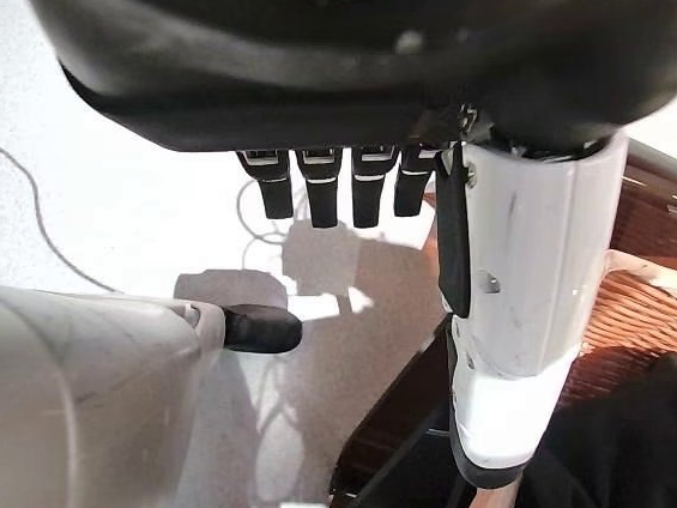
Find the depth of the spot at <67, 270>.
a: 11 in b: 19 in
b

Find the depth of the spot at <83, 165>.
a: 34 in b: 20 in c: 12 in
b

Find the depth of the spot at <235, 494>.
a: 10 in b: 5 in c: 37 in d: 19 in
d

